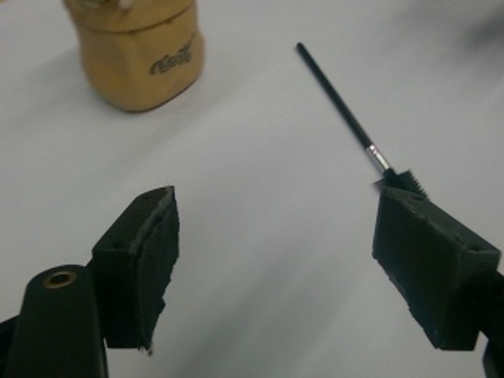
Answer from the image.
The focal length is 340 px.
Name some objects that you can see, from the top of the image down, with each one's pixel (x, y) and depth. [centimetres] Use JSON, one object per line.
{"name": "tan cup", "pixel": [140, 57], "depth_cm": 20.4}
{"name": "black brush", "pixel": [405, 181], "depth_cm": 21.1}

